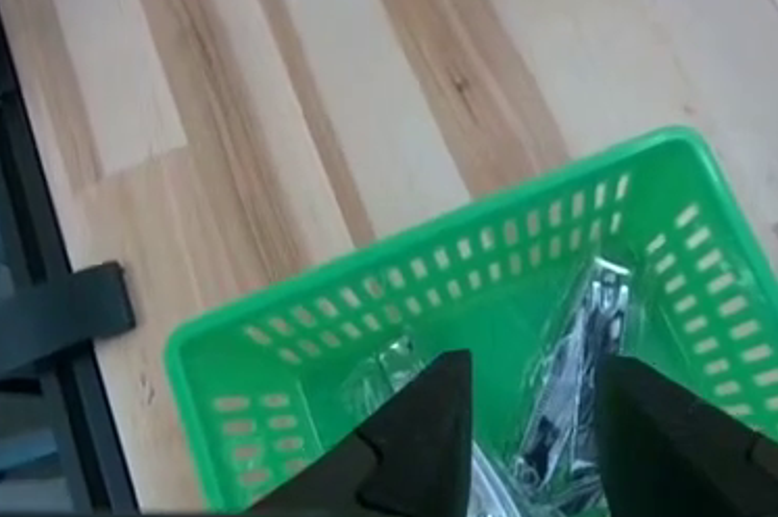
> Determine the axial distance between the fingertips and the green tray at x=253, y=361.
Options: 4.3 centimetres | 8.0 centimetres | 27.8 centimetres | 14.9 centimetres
8.0 centimetres
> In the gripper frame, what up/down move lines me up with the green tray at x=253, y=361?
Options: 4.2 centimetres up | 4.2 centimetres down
4.2 centimetres down
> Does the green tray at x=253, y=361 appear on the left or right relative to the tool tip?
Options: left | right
left
